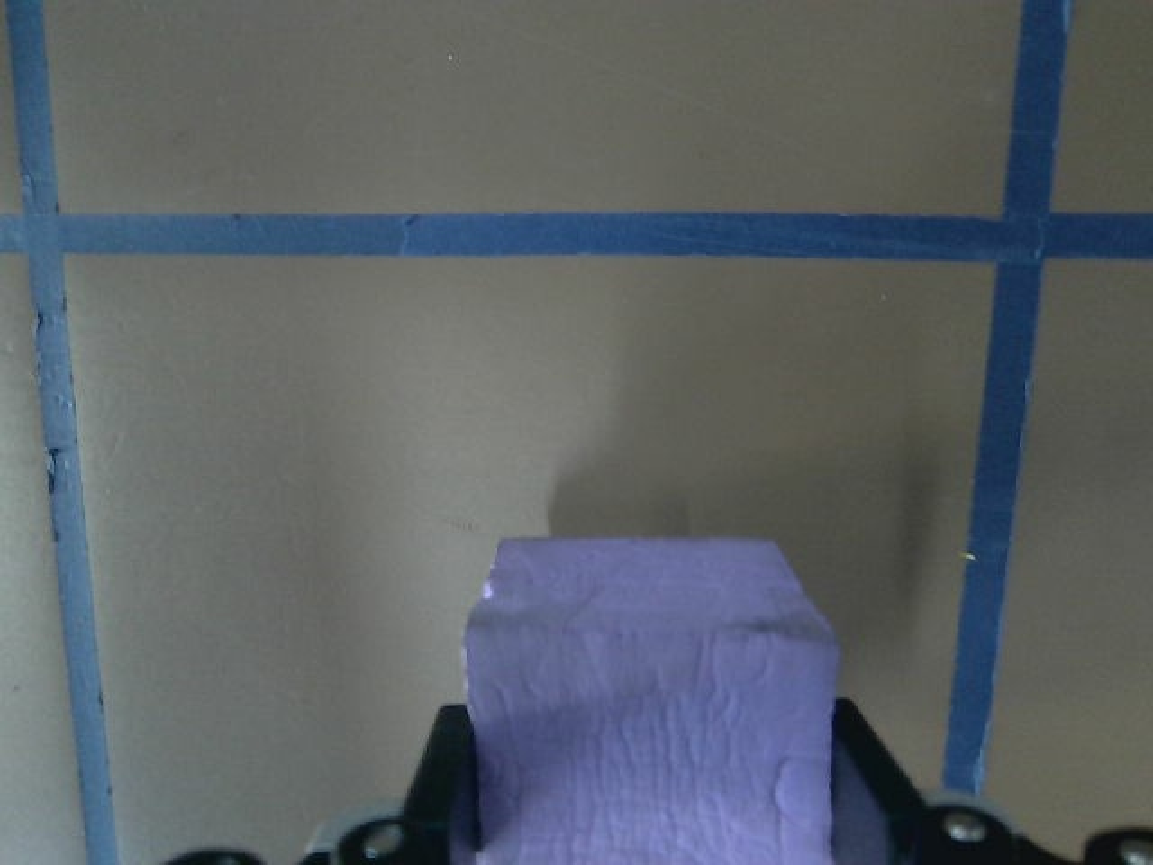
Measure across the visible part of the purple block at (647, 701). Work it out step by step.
Physical span ≈ 5.9 cm
Edge pixels: (469, 701), (833, 701)
Span in pixels = 833 - 469 = 364 px
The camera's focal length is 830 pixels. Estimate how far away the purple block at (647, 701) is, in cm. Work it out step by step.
Depth = focal length * physical span / span in pixels = 830 * 5.9 / 364 = 13.5 cm
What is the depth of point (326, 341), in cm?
21.0
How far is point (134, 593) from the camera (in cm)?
23.0
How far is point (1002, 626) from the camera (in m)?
0.20
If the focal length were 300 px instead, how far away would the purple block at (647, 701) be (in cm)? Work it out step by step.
Depth = focal length * physical span / span in pixels = 300 * 5.9 / 364 = 4.9 cm
